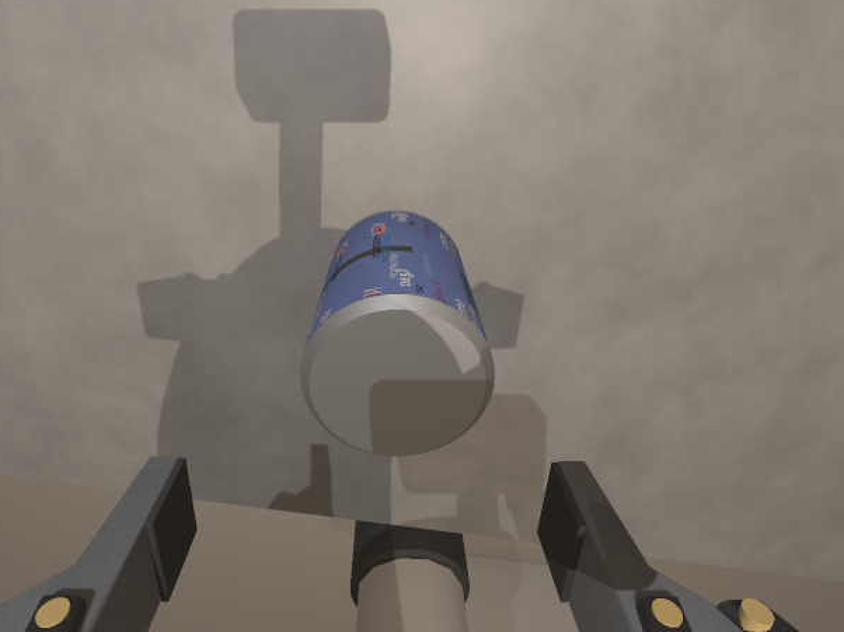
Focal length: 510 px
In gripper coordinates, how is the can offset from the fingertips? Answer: right: 0.008m, up: 0.004m, forward: 0.068m
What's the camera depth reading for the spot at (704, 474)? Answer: 0.356m
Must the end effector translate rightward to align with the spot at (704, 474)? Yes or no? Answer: yes
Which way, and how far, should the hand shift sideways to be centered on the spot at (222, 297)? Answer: left: 0.090m
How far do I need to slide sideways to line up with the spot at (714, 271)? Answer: right: 0.192m
